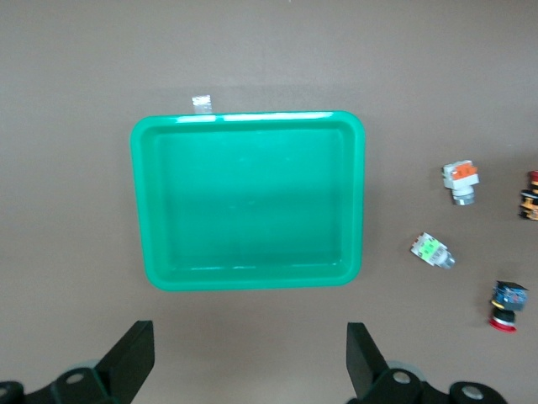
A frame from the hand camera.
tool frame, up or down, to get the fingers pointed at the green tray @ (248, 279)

Down

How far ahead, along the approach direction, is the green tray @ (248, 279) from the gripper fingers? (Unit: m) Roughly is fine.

Approx. 0.34 m

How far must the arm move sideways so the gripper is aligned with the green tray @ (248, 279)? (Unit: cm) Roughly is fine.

Left by 3 cm

